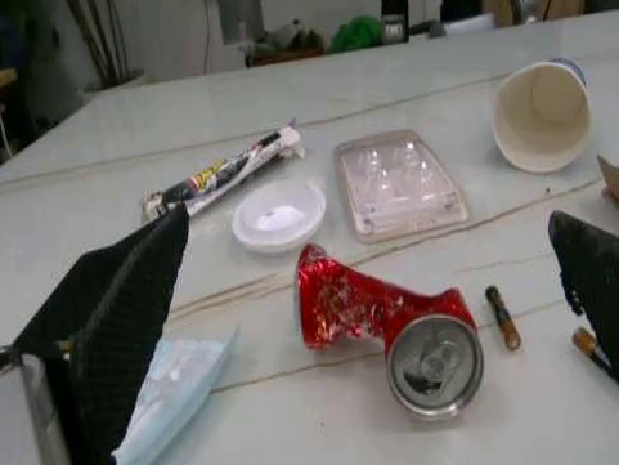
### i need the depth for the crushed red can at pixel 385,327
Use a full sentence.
The camera is separated from the crushed red can at pixel 385,327 by 25.6 cm.

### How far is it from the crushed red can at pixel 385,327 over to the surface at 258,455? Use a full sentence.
The 3D distance between the crushed red can at pixel 385,327 and the surface at 258,455 comes to 9.6 cm.

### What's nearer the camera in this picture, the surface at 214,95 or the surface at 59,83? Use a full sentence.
Comparing the surface at 214,95 and the surface at 59,83, the smaller distance from the camera belongs to the surface at 214,95.

